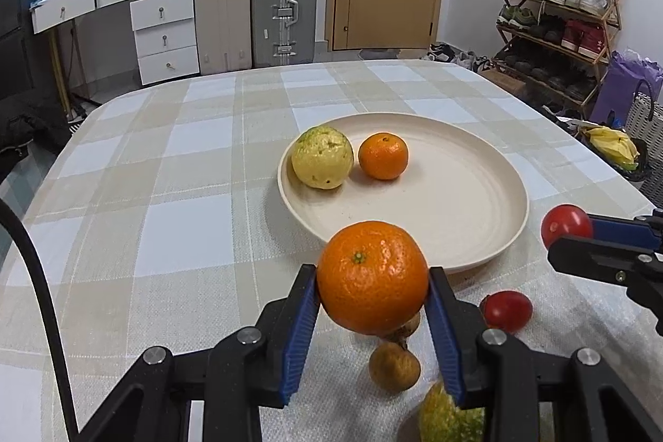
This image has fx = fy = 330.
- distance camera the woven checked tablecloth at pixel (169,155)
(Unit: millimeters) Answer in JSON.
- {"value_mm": 326}
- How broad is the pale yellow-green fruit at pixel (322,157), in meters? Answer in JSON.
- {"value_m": 0.055}
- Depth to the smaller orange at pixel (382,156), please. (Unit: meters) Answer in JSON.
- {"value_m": 0.295}
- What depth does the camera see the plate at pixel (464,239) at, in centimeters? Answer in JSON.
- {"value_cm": 26.1}
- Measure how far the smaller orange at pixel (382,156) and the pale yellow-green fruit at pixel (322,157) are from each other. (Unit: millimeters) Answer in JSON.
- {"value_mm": 59}
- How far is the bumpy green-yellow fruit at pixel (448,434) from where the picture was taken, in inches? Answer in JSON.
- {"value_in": 4.4}
